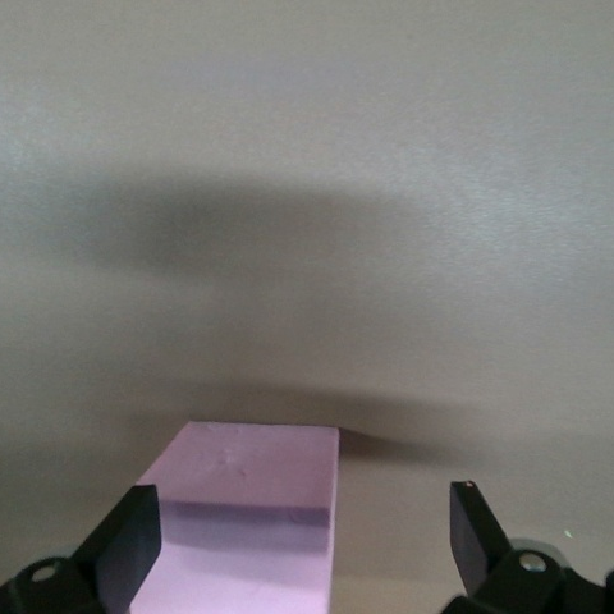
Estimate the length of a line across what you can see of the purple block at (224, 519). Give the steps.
Actual size ≈ 5.2 cm
Edge pixels: (162, 517), (333, 523)
Apparent size = √((333 - 162)² + (523 - 517)²) = 171 px
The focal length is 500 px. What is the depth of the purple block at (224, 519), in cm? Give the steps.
Depth = focal length × actual size / apparent size = 500 × 5.2 / 171 = 15.2 cm
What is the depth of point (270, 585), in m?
0.150
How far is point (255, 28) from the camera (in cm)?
17.8
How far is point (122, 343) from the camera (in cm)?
20.0
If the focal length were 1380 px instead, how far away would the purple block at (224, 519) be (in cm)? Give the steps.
Depth = focal length × actual size / apparent size = 1380 × 5.2 / 171 = 42.0 cm
